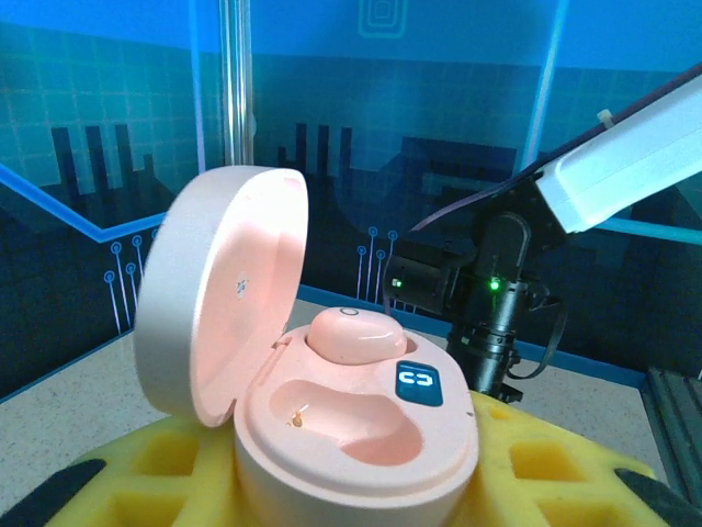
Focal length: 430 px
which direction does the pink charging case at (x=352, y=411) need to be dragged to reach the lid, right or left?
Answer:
left
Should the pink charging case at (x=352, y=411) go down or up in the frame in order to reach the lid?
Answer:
up
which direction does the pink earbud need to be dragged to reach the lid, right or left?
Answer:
left
